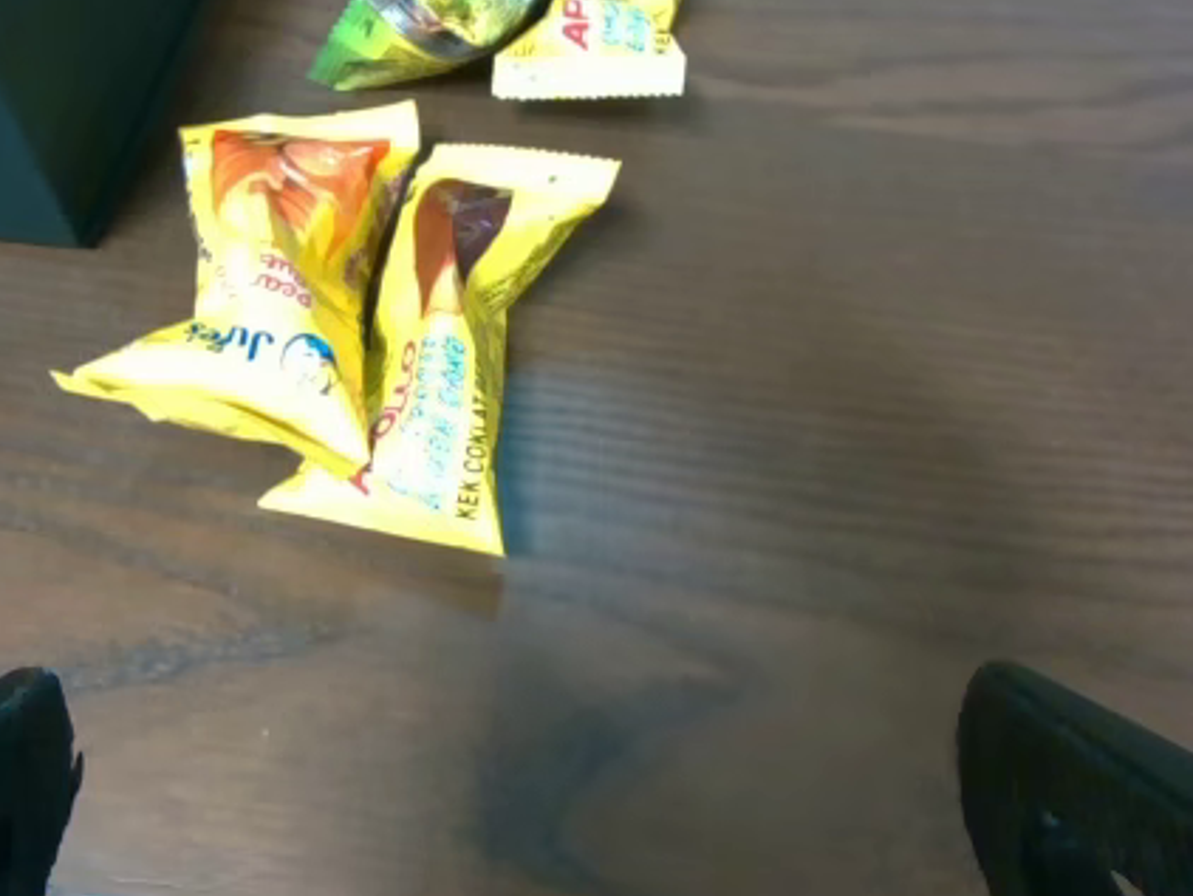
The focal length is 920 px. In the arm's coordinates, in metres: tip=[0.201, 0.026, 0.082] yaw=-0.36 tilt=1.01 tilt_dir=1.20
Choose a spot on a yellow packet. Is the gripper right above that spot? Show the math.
Yellow packet: pixel (498, 204)
Going straight down, the gripper lands at: (487, 859)
Error right in the picture ≈ -0.001 m
Error up in the picture ≈ 0.139 m
Picture right, in the arm's axes = (cos(yaw), sin(yaw)) = (cos(-0.36), sin(-0.36)) = (0.936, -0.352)
Picture up, in the arm's axes = (-sin(yaw), cos(yaw)) = (0.352, 0.936)
Move = error right × picture right + error up × picture up = -0.001 × (0.936, -0.352) + 0.139 × (0.352, 0.936) = (0.048, 0.130) m
Goal = tip + move = (0.201, 0.026) + (0.048, 0.130) = (0.249, 0.156) m
Length of the move = √(0.048² + 0.130²) = 0.139 m
Lined up (within 0.02 m)? 0.139 ≥ 0.02, so no
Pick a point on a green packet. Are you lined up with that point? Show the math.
Green packet: pixel (442, 1)
Going straight down, the gripper lands at: (487, 859)
Error right in the picture ≈ -0.017 m
Error up in the picture ≈ 0.214 m
Picture right, in the arm's axes = (cos(yaw), sin(yaw)) = (cos(-0.36), sin(-0.36)) = (0.936, -0.352)
Picture up, in the arm's axes = (-sin(yaw), cos(yaw)) = (0.352, 0.936)
Move = error right × picture right + error up × picture up = -0.017 × (0.936, -0.352) + 0.214 × (0.352, 0.936) = (0.059, 0.206) m
Goal = tip + move = (0.201, 0.026) + (0.059, 0.206) = (0.260, 0.232) m
Length of the move = √(0.059² + 0.206²) = 0.214 m
Lined up (within 0.02 m)? 0.214 ≥ 0.02, so no
